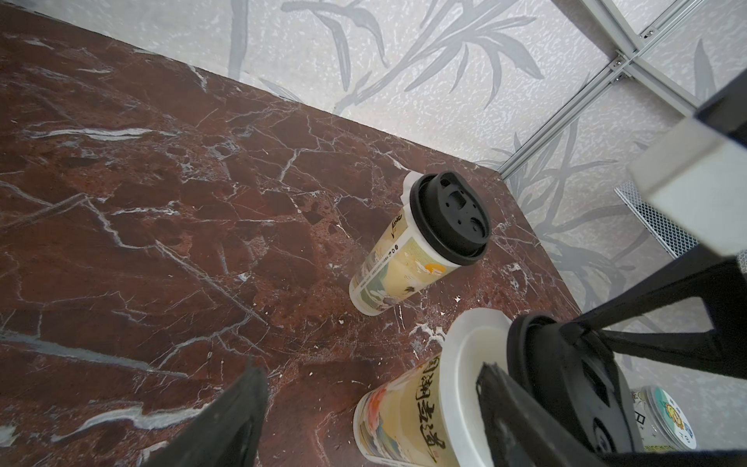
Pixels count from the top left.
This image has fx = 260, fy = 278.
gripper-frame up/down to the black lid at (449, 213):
0.2 centimeters up
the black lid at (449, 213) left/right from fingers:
6.6 centimeters right
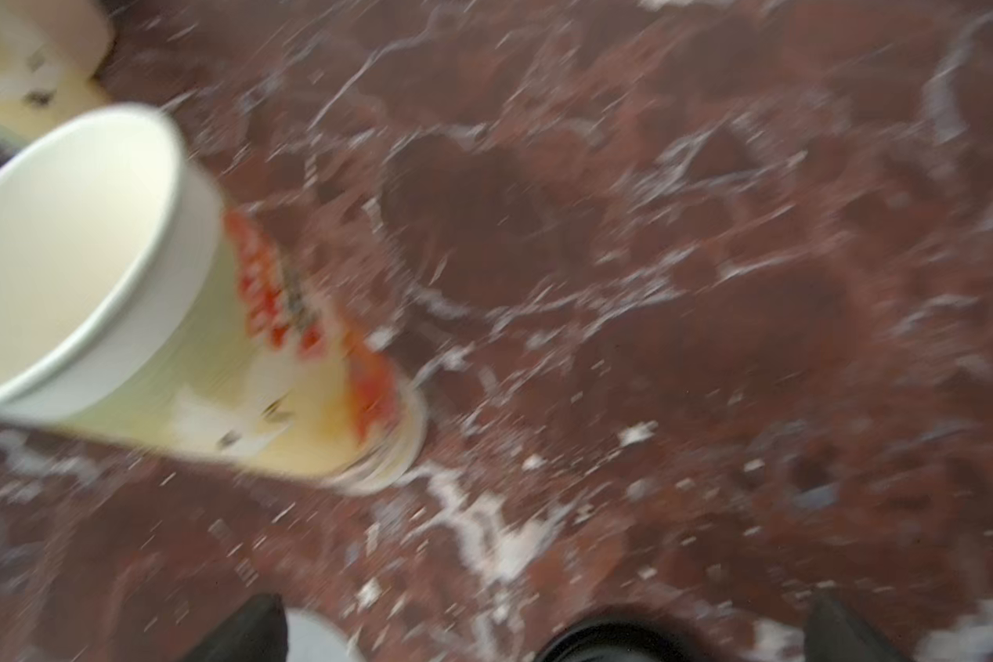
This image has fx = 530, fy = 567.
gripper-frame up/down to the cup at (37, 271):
2.9 centimeters up
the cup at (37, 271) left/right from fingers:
15.1 centimeters left
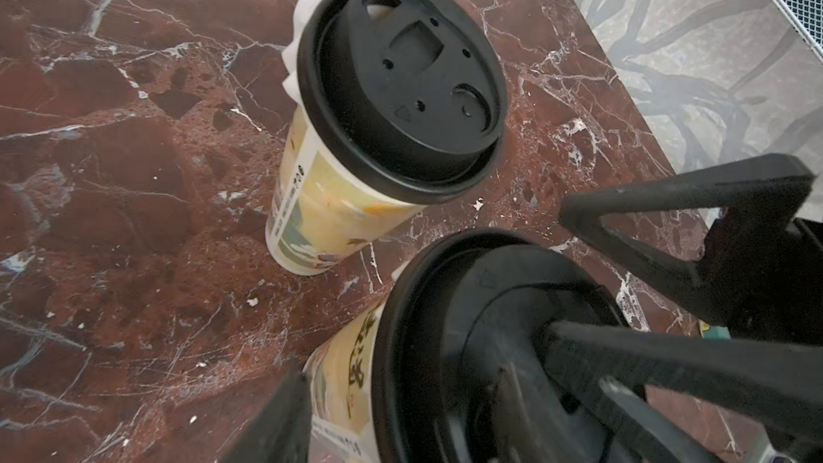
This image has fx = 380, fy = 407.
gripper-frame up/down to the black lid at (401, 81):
5.6 centimeters up
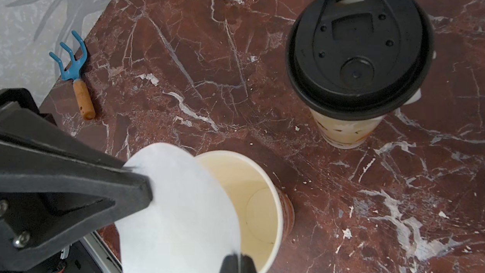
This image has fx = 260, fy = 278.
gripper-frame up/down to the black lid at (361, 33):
5.9 centimeters up
